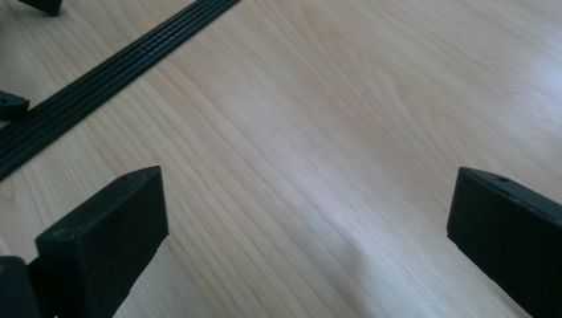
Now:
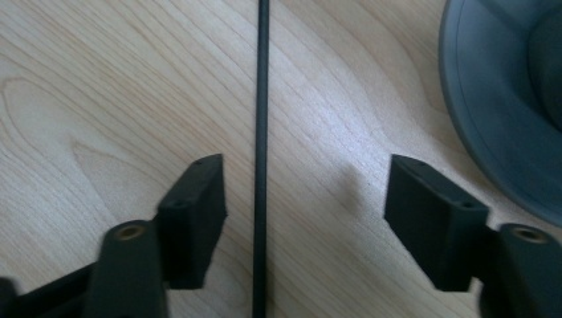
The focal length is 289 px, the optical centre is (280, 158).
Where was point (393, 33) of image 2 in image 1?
out of view
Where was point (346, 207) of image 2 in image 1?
out of view
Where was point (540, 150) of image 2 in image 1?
out of view
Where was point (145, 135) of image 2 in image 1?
out of view
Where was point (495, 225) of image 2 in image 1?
out of view
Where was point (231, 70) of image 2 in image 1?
out of view
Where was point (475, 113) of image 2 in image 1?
out of view
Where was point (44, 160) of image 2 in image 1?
out of view
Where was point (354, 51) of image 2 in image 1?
out of view
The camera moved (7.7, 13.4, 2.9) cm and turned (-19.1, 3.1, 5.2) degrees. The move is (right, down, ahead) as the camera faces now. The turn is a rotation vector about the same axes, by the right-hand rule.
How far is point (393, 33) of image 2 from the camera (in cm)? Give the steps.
Match in image 1: out of view, so can't triangulate
Depth by eye: about 13.0 cm
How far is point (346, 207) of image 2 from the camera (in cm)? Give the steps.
Match in image 1: out of view, so can't triangulate
Depth by eye: about 12.5 cm
